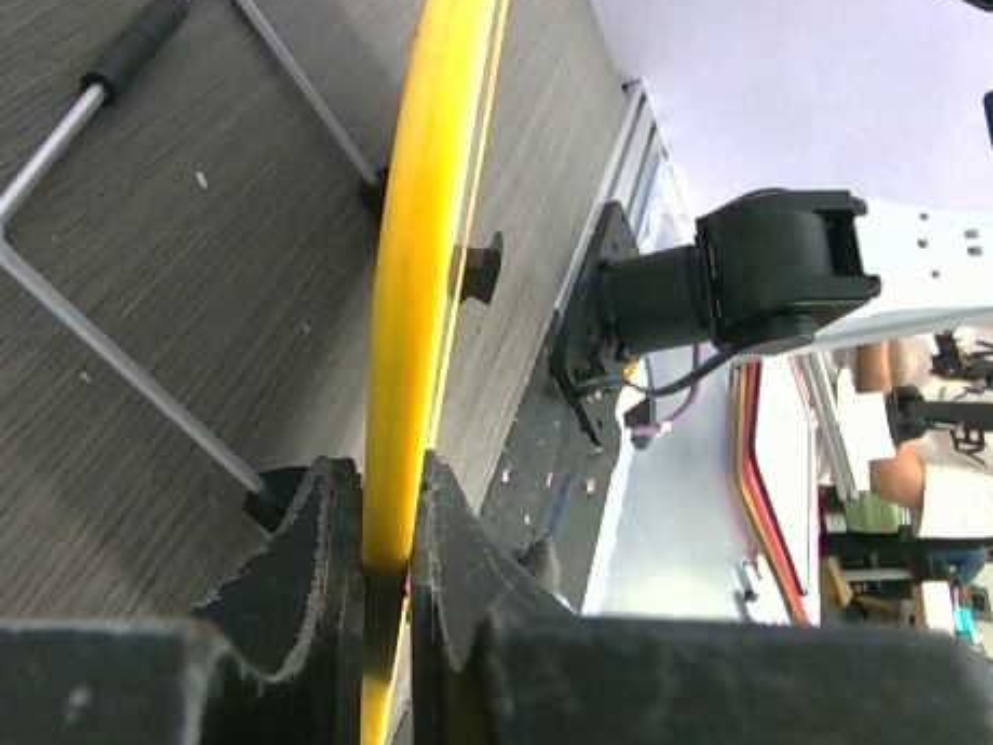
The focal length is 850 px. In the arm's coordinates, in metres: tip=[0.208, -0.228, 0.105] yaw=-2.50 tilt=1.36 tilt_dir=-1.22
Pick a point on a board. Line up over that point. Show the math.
Board: pixel (452, 76)
Spot straight below the gripper: (50, 530)
Offset right in the picture ≈ -0.065 m, ignoring height (the point only appears right of the landing spot because of the viewpoint)
Offset up in the picture ≈ 0.016 m
Picture right, in the arm's axes = (cos(yaw), sin(yaw)) = (cos(-2.50), sin(-2.50)) = (-0.801, -0.598)
Picture up, in the arm's axes = (-sin(yaw), cos(yaw)) = (0.598, -0.801)
Move = offset right * picture right + offset up * picture up = -0.065 * (-0.801, -0.598) + 0.016 * (0.598, -0.801) = (0.062, 0.026) m
Goal = tip + move = (0.208, -0.228) + (0.062, 0.026) = (0.270, -0.202) m
Length of the move = sqrt(0.062^2 + 0.026^2) = 0.067 m
Lined up before moving (within 0.02 m)? 0.067 >= 0.02, so no
